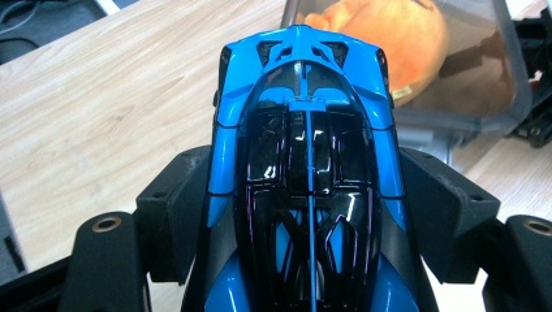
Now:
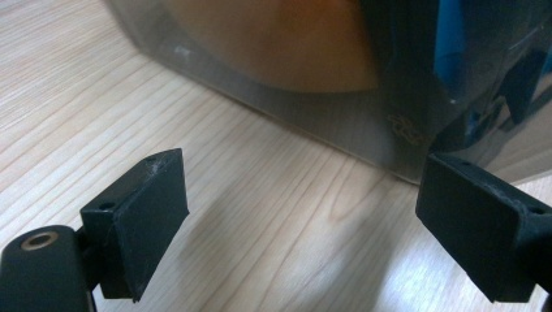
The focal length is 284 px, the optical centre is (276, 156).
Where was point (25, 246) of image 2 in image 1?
on the gripper
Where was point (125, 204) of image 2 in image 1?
on the gripper
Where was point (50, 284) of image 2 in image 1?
on the gripper
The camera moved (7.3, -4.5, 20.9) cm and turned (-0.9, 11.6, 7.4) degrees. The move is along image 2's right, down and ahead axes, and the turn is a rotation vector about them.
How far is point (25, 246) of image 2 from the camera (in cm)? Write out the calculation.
Match in image 1: it moves with the camera, so can't triangulate
Depth ≈ 5.7 cm
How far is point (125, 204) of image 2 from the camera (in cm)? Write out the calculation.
Match in image 1: it moves with the camera, so can't triangulate
Depth ≈ 6.3 cm
